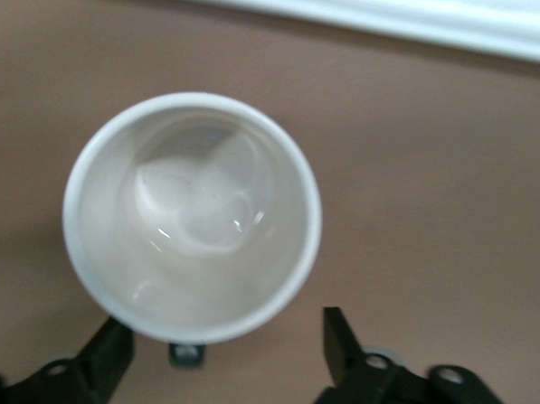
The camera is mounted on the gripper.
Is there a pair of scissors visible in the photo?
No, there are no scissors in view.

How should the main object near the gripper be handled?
Grip it gently and steadily so it doesn't tip over or get chipped.

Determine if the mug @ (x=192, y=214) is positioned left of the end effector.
Yes.

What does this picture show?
A blurry view looking down into a white cup on a brownish surface, with black gripper parts along the bottom edge and a white strip at the top right.

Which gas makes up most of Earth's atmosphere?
Nitrogen

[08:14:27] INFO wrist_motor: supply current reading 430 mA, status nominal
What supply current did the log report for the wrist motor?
430 mA

